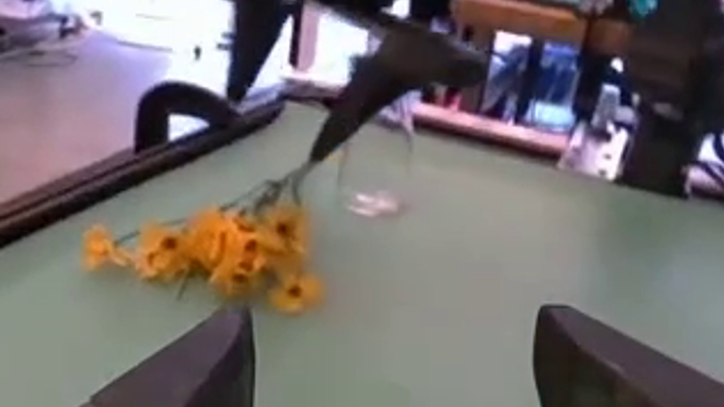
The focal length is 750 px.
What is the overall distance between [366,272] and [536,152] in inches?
13.21

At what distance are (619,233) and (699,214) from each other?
110mm

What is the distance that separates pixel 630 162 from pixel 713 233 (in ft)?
0.331

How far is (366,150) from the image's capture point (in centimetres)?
57.8

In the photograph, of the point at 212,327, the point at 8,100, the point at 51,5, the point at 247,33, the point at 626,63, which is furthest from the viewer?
the point at 51,5

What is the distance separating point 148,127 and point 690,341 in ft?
1.580

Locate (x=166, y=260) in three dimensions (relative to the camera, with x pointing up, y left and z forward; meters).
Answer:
(-0.034, 0.117, 0.438)

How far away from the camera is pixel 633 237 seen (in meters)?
0.597

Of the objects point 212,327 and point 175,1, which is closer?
point 212,327

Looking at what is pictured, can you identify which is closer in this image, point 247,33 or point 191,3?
point 247,33

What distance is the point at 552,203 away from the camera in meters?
0.642

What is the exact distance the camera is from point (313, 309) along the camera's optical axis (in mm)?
439

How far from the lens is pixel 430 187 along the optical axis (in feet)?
2.093

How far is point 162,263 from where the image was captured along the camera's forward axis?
1.438ft

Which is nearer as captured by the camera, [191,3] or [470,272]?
[470,272]

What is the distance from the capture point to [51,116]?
3.080 meters

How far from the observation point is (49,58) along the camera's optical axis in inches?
151.06

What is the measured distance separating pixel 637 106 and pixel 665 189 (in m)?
0.078

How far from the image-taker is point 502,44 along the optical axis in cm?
205.9

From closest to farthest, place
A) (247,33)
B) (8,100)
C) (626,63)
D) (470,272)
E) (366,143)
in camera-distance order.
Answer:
1. (247,33)
2. (470,272)
3. (366,143)
4. (626,63)
5. (8,100)

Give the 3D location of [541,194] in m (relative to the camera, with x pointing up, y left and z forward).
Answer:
(0.008, -0.156, 0.661)

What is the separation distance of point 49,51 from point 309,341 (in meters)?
3.984

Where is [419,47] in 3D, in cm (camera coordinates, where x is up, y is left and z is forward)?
(7.9, -2.9, 38.1)
